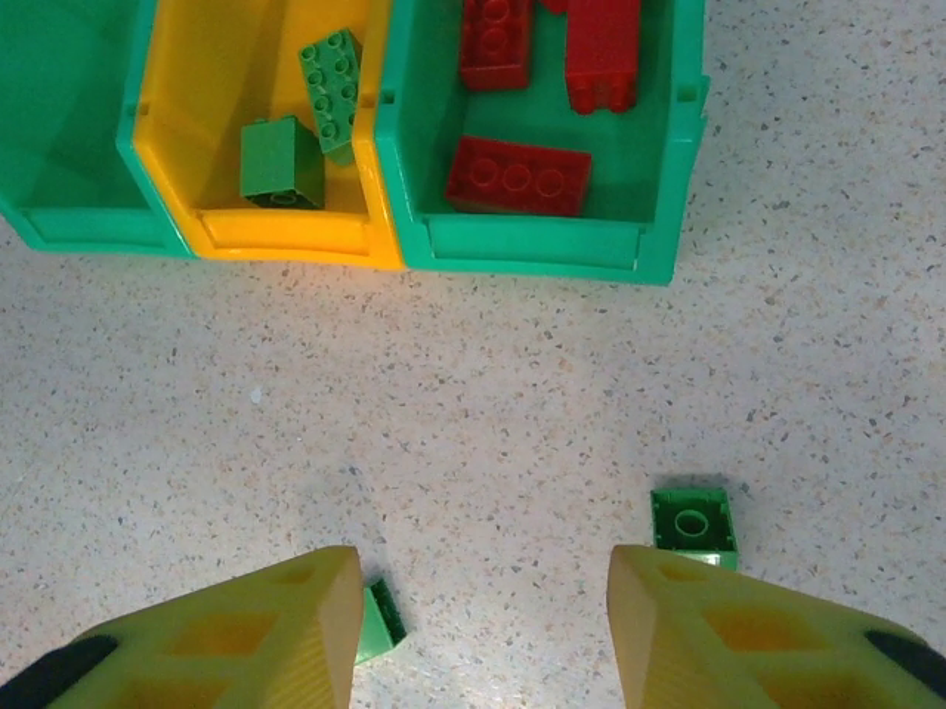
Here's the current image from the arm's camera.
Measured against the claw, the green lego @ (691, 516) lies right.
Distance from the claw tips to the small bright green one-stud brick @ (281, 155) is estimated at 26.2 cm.
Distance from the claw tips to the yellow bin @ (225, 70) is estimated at 30.7 cm.
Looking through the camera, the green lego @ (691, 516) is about 24.4 cm away.
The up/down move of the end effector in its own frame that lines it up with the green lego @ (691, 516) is 9.5 cm down.
